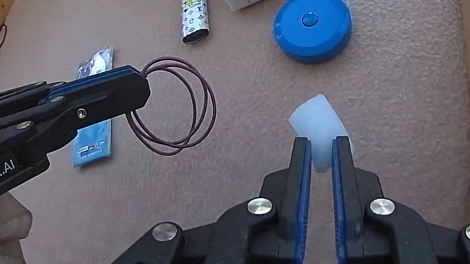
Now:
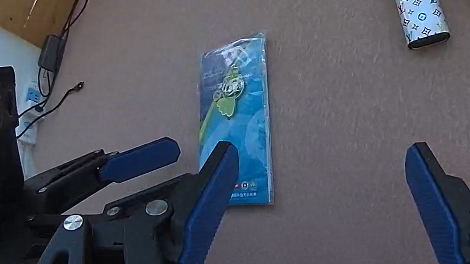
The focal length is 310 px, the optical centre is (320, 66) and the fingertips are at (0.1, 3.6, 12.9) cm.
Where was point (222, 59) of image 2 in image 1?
[87, 67]
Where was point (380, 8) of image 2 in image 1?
[176, 20]
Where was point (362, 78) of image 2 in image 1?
[159, 67]
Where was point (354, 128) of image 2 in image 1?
[152, 98]
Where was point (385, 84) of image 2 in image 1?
[170, 68]
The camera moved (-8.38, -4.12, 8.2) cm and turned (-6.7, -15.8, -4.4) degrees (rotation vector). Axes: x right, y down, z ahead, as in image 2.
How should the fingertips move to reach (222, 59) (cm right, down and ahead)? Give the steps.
Same point in image 1: (87, 67)
Lens distortion: too large to triangulate
Depth by eye ≈ 20.7 cm
Right of the camera ≈ -6.8 cm
Down from the camera ≈ -0.5 cm
From the fingertips = (right, down, depth) - fingertips = (-6.8, -0.5, 20.7) - (0.1, 3.6, 12.9) = (-6.9, -4.1, 7.8) cm
Between the fingers? no
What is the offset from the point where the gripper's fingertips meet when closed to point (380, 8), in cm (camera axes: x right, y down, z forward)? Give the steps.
Same point in image 1: (176, 20)
Lens distortion: too large to triangulate
Depth by eye ≈ 17.5 cm
Right of the camera ≈ 3.5 cm
Down from the camera ≈ -3.4 cm
From the fingertips = (right, down, depth) - fingertips = (3.5, -3.4, 17.5) - (0.1, 3.6, 12.9) = (3.4, -7.0, 4.6) cm
Between the fingers? no
